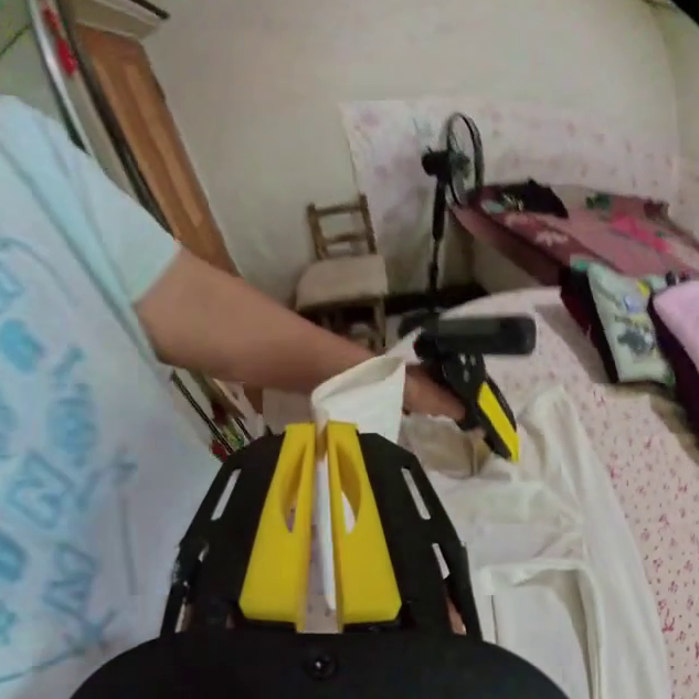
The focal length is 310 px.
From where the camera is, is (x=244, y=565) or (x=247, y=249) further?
(x=247, y=249)

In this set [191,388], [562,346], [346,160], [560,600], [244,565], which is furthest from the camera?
[346,160]

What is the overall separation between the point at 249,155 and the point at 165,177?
23.75 inches

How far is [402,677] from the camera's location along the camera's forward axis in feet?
0.103

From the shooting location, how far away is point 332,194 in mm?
1891

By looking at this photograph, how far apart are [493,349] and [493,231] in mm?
1624

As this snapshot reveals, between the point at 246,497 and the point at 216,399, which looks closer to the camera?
the point at 246,497

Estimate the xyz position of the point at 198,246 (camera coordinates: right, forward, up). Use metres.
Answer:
(-0.774, 1.505, 0.578)

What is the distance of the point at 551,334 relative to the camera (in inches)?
26.84

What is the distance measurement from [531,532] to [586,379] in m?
0.376

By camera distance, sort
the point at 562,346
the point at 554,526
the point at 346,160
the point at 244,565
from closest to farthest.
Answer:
1. the point at 244,565
2. the point at 554,526
3. the point at 562,346
4. the point at 346,160

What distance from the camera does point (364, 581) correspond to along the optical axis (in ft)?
0.180

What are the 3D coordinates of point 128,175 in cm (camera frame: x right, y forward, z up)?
(-61.9, 71.9, 56.5)

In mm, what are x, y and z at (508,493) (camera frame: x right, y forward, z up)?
(251, 407, -204)

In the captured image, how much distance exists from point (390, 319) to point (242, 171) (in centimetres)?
138.6

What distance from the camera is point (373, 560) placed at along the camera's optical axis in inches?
2.37

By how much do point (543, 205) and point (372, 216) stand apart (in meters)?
1.097

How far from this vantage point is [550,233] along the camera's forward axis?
1.400m

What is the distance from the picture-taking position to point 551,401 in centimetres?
52.9

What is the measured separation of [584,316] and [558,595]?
59.9 cm

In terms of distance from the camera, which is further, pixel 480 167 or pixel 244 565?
pixel 480 167

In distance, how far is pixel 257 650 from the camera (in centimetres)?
3.4

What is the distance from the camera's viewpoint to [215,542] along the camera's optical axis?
2.37 inches
